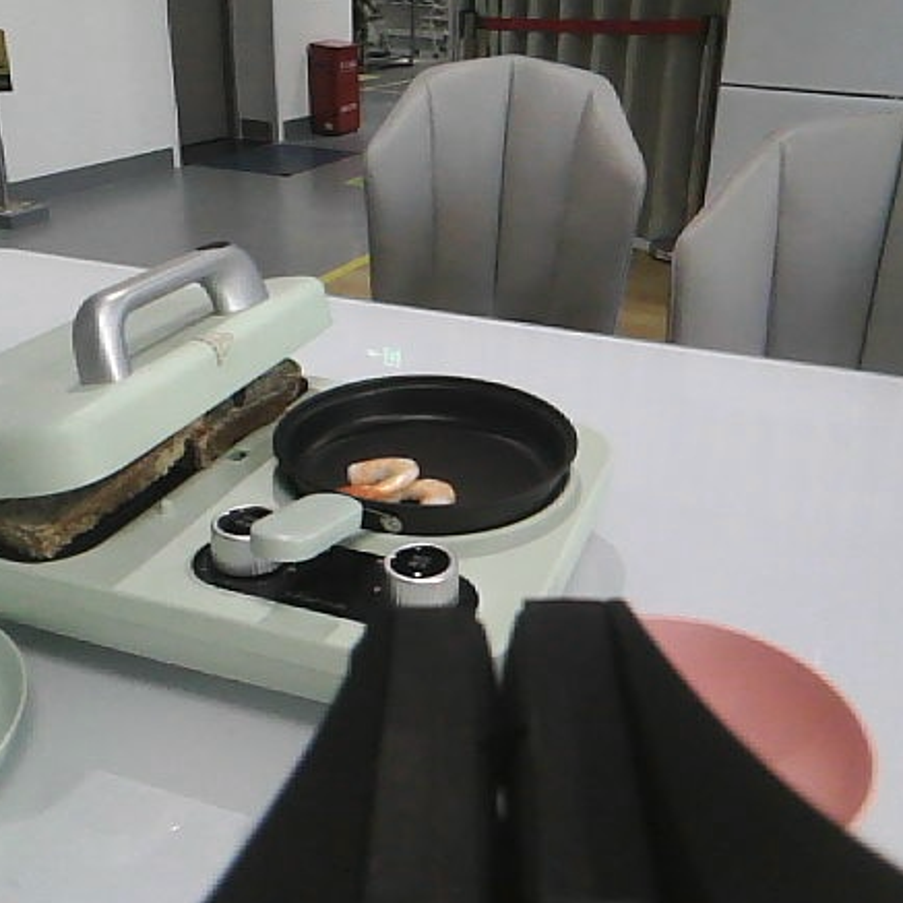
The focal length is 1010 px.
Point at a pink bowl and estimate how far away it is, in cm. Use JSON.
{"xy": [792, 715], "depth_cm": 40.9}
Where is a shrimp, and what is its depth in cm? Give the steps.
Pixel: (383, 478)
Opposite edges: (350, 479), (414, 479)
Apparent size = 414 - 350 = 64 px
Physical size ~ 3.5 cm
Distance = focal length * physical size / apparent size = 1010 * 3.5 / 64 = 55.2 cm
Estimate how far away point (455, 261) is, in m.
1.839
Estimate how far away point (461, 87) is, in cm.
178.4
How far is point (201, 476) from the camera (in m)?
0.533
